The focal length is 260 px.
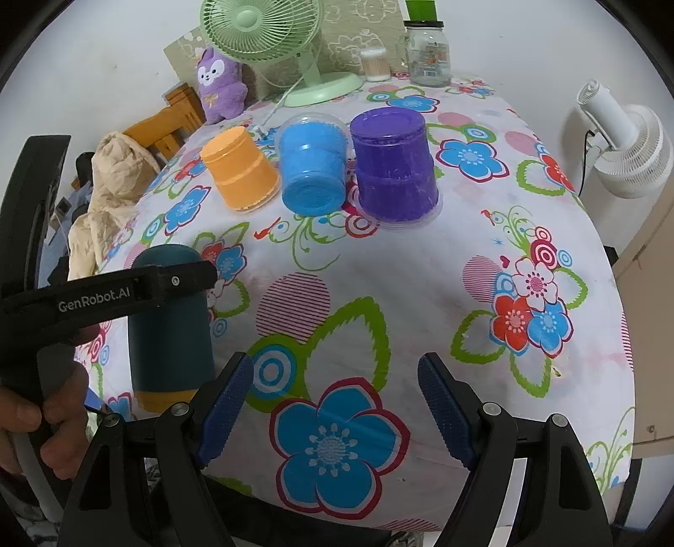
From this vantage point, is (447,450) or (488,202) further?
(488,202)

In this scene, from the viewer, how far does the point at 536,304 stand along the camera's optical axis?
0.469 feet

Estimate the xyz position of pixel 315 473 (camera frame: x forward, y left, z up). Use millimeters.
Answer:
(128, 12, -113)

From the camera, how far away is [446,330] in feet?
0.506

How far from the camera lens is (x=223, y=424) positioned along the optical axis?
0.253 ft

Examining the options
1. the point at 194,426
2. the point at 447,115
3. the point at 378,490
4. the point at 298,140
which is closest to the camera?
the point at 194,426

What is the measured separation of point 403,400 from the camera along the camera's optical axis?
0.460 feet

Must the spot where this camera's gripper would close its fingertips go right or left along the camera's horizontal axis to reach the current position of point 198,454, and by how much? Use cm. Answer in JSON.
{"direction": "left", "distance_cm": 4.0}

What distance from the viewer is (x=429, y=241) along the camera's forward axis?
0.622 ft

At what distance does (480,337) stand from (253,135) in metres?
0.450

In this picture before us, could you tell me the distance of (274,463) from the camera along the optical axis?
0.448 ft

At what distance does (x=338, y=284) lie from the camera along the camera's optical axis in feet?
0.627

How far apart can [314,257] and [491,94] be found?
1.520ft

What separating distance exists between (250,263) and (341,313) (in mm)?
100

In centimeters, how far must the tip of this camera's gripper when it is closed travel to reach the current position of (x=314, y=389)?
4.2

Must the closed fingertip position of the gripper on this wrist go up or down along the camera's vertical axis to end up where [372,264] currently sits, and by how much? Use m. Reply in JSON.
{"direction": "up", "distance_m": 0.054}

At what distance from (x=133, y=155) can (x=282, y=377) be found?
36.52 inches

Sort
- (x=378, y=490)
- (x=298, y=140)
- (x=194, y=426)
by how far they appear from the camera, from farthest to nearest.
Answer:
(x=298, y=140) > (x=378, y=490) > (x=194, y=426)

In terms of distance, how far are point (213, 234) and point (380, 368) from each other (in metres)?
0.225

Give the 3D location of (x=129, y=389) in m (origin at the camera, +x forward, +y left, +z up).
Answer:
(0.189, 0.210, -0.104)

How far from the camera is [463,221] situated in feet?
0.627

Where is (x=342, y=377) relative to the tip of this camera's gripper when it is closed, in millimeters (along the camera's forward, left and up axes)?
(27, -4, -19)

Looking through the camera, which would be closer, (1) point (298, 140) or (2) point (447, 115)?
(1) point (298, 140)

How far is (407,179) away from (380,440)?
17.0 centimetres

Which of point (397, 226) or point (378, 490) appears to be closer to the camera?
point (378, 490)

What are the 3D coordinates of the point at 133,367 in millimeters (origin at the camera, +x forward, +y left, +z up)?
(124, 129, -51)

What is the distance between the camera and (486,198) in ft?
0.647
